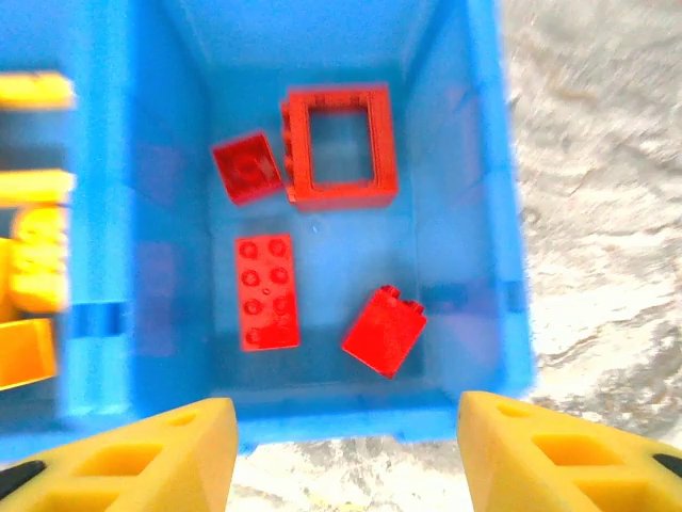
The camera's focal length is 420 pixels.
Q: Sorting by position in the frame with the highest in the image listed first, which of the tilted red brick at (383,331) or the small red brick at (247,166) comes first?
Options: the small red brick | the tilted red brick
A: the small red brick
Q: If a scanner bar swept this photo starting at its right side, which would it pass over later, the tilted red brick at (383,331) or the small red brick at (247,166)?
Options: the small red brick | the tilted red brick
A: the small red brick
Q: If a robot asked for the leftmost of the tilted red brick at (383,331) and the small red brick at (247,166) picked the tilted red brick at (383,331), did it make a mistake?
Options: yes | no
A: yes
